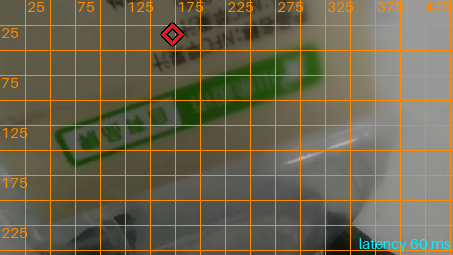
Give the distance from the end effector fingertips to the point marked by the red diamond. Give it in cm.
I'd put it at 10.2 cm.
